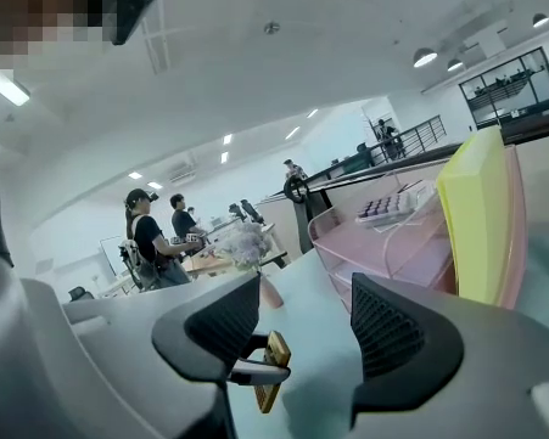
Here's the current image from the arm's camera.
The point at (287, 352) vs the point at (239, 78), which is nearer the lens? Pretty sure it's the point at (287, 352).
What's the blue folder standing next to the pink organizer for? It's yellow, not blue; its use isn't clear.
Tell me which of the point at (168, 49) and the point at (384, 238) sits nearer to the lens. The point at (384, 238) sits closer.
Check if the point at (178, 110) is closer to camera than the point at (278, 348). no
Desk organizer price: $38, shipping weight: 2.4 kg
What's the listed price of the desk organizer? $38
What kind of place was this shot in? It's a big, white-walled indoor workspace with ceiling lights and people working at tables.
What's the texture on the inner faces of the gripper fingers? They have a black ribbed, grid-like texture.
